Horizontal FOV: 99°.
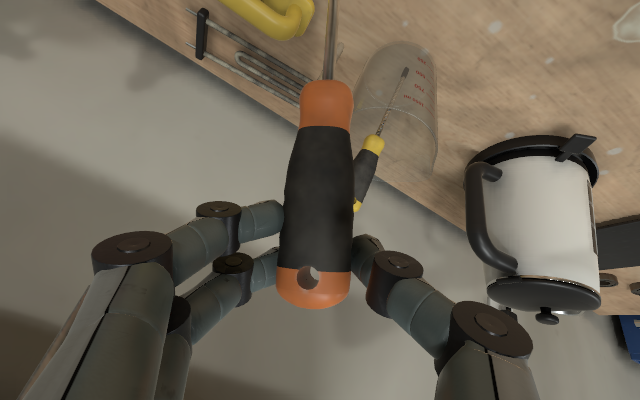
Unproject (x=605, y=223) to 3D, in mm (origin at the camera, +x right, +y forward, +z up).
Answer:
(536, 516, -44)

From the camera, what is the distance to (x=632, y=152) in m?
0.388

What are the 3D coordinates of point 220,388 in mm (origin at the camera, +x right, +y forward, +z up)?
(-126, 348, -239)

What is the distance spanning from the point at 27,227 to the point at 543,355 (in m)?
1.022

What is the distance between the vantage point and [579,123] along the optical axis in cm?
37.6

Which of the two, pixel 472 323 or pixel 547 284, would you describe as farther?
pixel 547 284

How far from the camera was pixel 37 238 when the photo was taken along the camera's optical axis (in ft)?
1.037

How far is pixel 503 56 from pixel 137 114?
0.510 metres

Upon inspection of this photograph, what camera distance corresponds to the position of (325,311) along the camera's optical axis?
45.0cm

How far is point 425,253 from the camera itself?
608mm

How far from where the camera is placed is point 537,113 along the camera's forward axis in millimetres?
380

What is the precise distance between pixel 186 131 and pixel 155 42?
178 millimetres

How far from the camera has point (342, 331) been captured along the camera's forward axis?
452 mm

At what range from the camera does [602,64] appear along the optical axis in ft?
1.028

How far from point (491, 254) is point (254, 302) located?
32.3cm

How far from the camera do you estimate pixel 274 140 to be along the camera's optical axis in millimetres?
522

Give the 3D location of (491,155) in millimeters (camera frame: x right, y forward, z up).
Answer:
(270, 433, 70)

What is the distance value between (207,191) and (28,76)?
27.0 cm

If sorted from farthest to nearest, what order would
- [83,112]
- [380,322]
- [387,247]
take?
1. [387,247]
2. [380,322]
3. [83,112]

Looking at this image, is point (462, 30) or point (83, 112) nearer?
point (462, 30)

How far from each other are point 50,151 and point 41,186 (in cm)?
4.9

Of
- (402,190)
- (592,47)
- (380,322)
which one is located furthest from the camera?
(402,190)

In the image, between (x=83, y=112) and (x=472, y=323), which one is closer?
(x=472, y=323)
